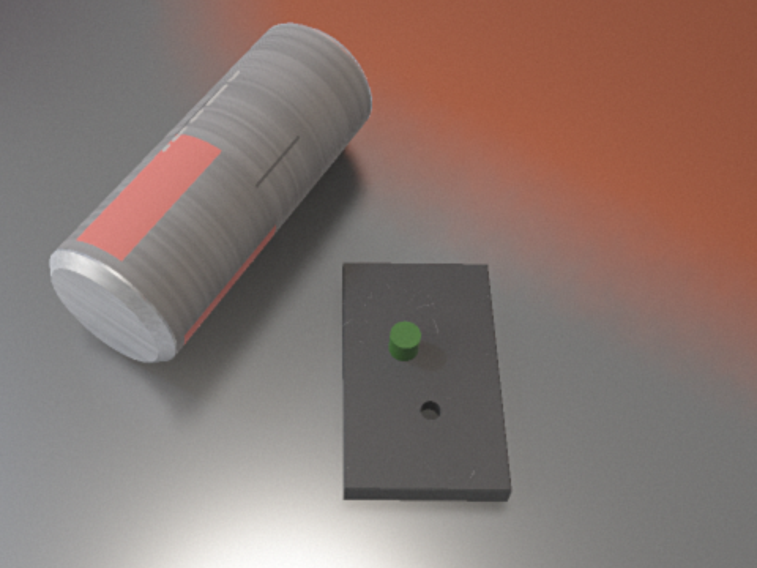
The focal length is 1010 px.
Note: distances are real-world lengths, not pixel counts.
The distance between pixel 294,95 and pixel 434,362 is 0.107 m.
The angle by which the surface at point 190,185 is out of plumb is 79°.
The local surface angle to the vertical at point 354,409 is 90°.
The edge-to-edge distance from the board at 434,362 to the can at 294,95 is 0.026 m.
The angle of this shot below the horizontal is 57°.
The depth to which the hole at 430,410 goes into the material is 0.006 m.
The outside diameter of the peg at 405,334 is 0.010 m.
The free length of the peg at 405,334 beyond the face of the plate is 0.009 m.
